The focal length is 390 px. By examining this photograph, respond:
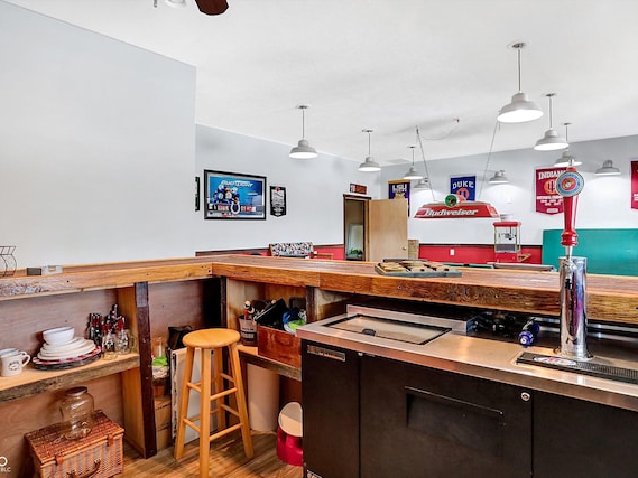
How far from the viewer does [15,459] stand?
6.20 ft

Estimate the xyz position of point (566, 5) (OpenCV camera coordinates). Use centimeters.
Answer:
(146, -138, 225)

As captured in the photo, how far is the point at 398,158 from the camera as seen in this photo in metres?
7.17

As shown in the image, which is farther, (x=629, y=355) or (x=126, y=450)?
(x=126, y=450)

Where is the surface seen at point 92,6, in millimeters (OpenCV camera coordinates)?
(-1329, -1372, 2352)

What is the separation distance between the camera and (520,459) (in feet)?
3.49

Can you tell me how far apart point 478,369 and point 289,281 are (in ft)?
3.24

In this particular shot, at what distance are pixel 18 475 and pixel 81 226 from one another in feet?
4.62

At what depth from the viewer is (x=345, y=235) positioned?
25.4 feet

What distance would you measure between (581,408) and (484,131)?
4.90 m

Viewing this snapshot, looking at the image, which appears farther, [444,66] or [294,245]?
[294,245]

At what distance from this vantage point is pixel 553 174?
613 centimetres

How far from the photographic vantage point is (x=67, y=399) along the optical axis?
2004 millimetres

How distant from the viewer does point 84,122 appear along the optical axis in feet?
8.67

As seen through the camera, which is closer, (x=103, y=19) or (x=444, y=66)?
(x=103, y=19)

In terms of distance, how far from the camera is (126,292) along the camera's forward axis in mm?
2158

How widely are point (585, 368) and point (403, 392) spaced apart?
0.54 meters

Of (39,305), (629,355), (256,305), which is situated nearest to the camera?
(629,355)

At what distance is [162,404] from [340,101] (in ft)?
10.3

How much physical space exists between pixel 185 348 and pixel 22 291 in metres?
0.89

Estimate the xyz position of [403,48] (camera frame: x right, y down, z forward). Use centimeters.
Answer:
(62, -139, 284)

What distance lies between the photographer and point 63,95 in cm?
255

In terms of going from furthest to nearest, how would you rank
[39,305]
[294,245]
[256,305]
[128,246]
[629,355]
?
[294,245], [128,246], [256,305], [39,305], [629,355]
